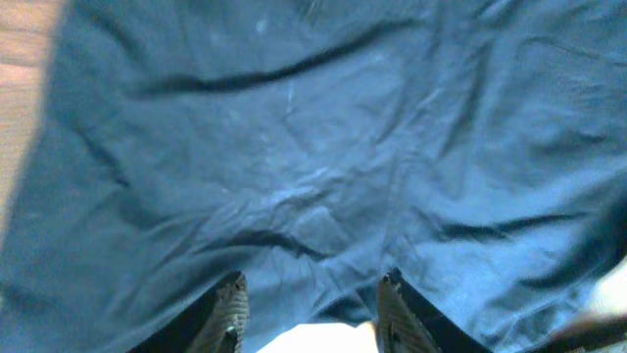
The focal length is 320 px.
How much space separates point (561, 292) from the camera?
324 mm

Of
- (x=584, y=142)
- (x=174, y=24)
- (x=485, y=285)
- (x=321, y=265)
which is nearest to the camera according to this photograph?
(x=174, y=24)

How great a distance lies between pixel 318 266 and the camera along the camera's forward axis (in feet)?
0.805

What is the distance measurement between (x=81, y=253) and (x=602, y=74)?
1.341ft

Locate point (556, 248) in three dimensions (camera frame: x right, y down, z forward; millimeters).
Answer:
(240, 72, 314)

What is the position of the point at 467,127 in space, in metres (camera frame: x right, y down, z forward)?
(0.115, -0.037, 0.241)

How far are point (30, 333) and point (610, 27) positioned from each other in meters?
0.471

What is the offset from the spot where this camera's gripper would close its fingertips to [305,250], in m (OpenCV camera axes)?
(-0.007, 0.022, 0.146)

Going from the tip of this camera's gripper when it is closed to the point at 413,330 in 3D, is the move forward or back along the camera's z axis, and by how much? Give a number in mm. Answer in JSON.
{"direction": "back", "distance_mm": 28}

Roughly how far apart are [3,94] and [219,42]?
0.399 feet

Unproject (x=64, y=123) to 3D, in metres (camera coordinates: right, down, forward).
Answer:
(-0.150, -0.032, 0.187)

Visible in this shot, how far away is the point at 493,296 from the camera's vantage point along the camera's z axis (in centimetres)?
33.0

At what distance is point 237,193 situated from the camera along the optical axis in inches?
9.12

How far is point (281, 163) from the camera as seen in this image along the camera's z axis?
229 millimetres

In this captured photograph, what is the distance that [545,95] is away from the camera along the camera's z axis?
25.0 cm

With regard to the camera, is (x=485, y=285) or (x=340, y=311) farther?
(x=485, y=285)

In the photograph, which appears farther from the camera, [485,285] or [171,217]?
[485,285]

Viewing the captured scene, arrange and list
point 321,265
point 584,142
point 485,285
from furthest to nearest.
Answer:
1. point 485,285
2. point 584,142
3. point 321,265

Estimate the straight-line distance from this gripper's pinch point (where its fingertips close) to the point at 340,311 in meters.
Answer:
0.198

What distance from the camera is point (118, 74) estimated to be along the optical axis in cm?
18.4

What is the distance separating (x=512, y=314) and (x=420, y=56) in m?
0.291

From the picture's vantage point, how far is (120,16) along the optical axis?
17.3cm

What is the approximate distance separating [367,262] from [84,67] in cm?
23.1

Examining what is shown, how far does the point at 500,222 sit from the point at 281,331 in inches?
8.31

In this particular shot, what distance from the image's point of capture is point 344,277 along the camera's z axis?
10.08 inches

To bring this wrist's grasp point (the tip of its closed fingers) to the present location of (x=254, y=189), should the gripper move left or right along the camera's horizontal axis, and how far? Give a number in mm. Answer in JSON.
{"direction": "left", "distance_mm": 44}
